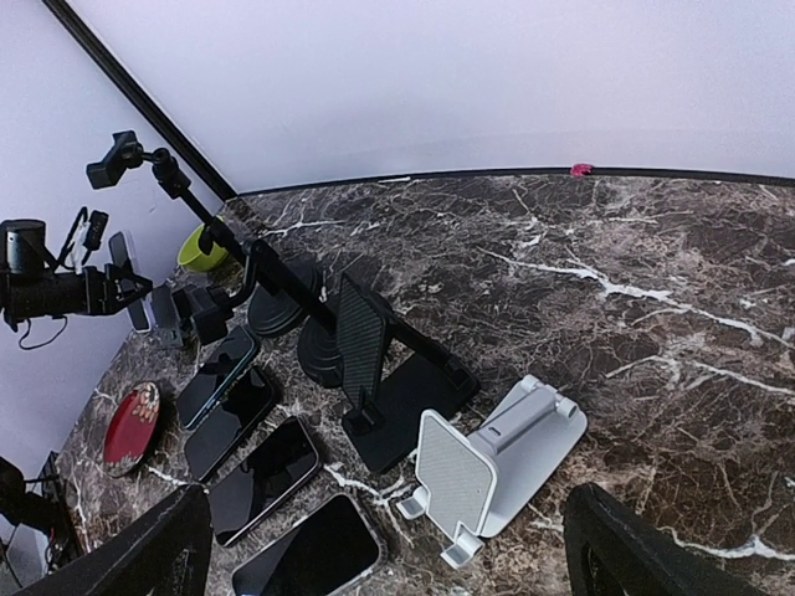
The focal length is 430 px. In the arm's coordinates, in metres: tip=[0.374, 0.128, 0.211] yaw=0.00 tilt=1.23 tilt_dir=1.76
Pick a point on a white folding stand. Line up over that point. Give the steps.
White folding stand: pixel (478, 478)
Where the gripper would land: (532, 566)
Gap right in the image: about -0.012 m
Gap up in the image: about 0.048 m
Image right, in the arm's axes = (cos(yaw), sin(yaw)) = (cos(0.00), sin(0.00)) = (1.000, 0.000)
Image up, in the arm's axes = (-sin(yaw), cos(yaw)) = (0.000, 1.000)
Move = gap right * image right + gap up * image up = -0.012 * (1.000, 0.000) + 0.048 * (0.000, 1.000) = (-0.012, 0.048) m
Goal = tip + move = (0.374, 0.128) + (-0.012, 0.048) = (0.362, 0.176) m
Length of the move = sqrt((-0.012)^2 + 0.048^2) = 0.049 m
Lined up to begin with (within 0.02 m)? 0.049 >= 0.02, so no
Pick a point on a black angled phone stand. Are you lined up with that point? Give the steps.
Black angled phone stand: pixel (431, 381)
Where the gripper would land: (532, 566)
Gap right in the image: about -0.060 m
Gap up in the image: about 0.159 m
Image right, in the arm's axes = (cos(yaw), sin(yaw)) = (cos(0.00), sin(0.00)) = (1.000, 0.000)
Image up, in the arm's axes = (-sin(yaw), cos(yaw)) = (0.000, 1.000)
Move = gap right * image right + gap up * image up = -0.060 * (1.000, 0.000) + 0.159 * (0.000, 1.000) = (-0.060, 0.159) m
Goal = tip + move = (0.374, 0.128) + (-0.060, 0.159) = (0.314, 0.287) m
Length of the move = sqrt((-0.060)^2 + 0.159^2) = 0.170 m
Lined up (within 0.02 m)? 0.170 >= 0.02, so no
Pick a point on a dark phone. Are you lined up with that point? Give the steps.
Dark phone: pixel (282, 465)
Where the gripper would land: (532, 566)
Gap right in the image: about -0.214 m
Gap up in the image: about 0.109 m
Image right, in the arm's axes = (cos(yaw), sin(yaw)) = (cos(0.00), sin(0.00)) = (1.000, 0.000)
Image up, in the arm's axes = (-sin(yaw), cos(yaw)) = (0.000, 1.000)
Move = gap right * image right + gap up * image up = -0.214 * (1.000, 0.000) + 0.109 * (0.000, 1.000) = (-0.214, 0.109) m
Goal = tip + move = (0.374, 0.128) + (-0.214, 0.109) = (0.160, 0.237) m
Length of the move = sqrt((-0.214)^2 + 0.109^2) = 0.240 m
Lined up (within 0.02 m)? 0.240 >= 0.02, so no
